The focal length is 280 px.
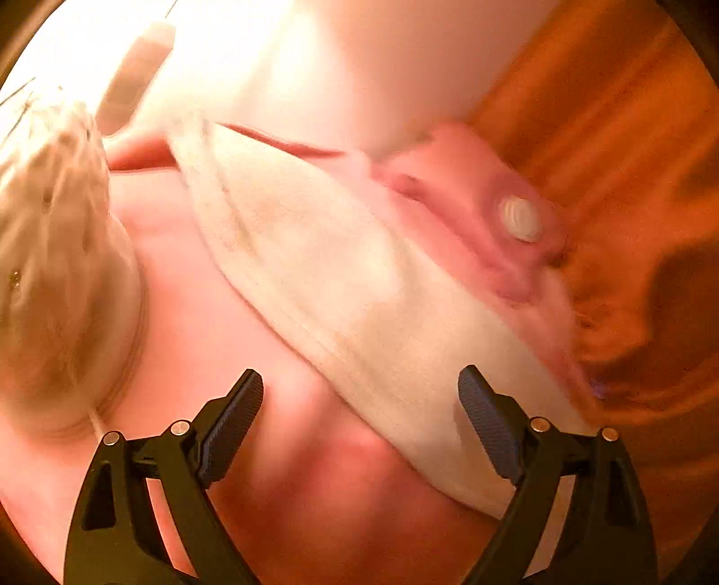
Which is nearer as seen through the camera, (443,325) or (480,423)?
(480,423)

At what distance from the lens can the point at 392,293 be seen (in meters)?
0.186

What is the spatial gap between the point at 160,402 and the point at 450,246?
0.275 metres

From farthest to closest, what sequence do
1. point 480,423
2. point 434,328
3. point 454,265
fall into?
point 454,265, point 434,328, point 480,423

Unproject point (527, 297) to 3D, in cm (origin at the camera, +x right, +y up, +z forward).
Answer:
(19.7, -0.1, 27.9)

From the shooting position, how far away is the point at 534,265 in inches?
10.51

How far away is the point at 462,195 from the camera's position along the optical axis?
0.265 metres

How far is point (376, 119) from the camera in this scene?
264mm

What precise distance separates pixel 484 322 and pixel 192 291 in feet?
0.705

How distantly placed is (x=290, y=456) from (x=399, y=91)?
0.338 meters

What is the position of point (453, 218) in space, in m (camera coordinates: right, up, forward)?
(0.102, 0.084, 0.277)

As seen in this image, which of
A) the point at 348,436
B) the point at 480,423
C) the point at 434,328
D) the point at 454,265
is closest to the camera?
the point at 480,423

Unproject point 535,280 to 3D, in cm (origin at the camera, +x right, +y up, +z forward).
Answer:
(21.0, 2.0, 27.8)

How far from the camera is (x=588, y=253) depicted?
24.9cm

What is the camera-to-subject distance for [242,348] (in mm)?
130

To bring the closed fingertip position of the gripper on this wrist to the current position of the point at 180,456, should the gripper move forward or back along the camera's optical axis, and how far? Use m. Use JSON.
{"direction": "back", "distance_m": 0.076}

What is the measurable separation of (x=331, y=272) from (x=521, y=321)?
222 millimetres

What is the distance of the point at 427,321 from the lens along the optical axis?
188 millimetres

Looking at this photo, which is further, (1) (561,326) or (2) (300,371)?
(1) (561,326)

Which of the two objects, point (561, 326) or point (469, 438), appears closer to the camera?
point (469, 438)

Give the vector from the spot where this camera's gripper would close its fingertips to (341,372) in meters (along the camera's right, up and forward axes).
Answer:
(-0.009, -0.006, 0.014)

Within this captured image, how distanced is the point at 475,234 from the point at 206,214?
0.820ft

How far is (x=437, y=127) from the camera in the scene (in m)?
0.278

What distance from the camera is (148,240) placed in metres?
0.121

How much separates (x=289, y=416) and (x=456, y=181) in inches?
10.65

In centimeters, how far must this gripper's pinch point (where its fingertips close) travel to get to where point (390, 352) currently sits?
3.8

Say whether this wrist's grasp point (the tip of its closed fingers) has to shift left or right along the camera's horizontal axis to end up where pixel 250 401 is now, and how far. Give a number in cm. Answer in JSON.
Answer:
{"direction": "left", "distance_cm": 4.2}
